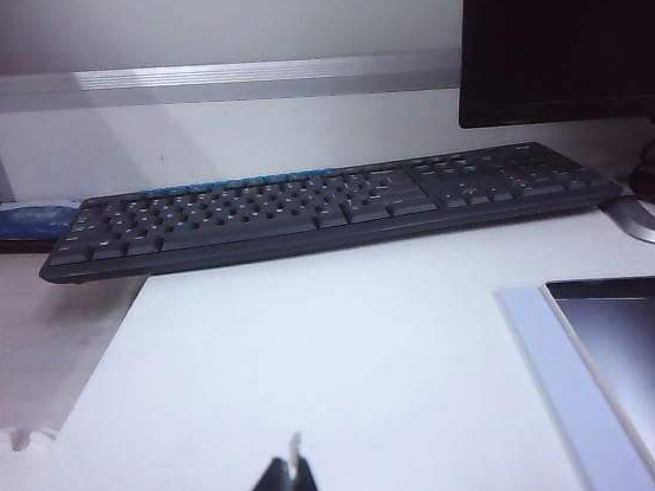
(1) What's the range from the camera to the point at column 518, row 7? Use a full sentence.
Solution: The point at column 518, row 7 is at a depth of 353mm.
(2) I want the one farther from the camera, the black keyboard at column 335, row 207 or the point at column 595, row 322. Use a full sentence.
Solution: Checking the black keyboard at column 335, row 207 against the point at column 595, row 322, the farther from the camera turns out to be the black keyboard at column 335, row 207.
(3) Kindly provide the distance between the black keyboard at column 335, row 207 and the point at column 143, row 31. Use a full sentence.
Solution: The point at column 143, row 31 lies at a distance from the black keyboard at column 335, row 207 of about 282mm.
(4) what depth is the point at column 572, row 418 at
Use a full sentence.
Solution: The point at column 572, row 418 sits 239mm from the camera.
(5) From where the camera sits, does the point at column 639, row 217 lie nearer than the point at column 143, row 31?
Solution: yep
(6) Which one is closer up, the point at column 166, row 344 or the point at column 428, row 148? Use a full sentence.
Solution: Checking the point at column 166, row 344 against the point at column 428, row 148, the one with less depth is the point at column 166, row 344.
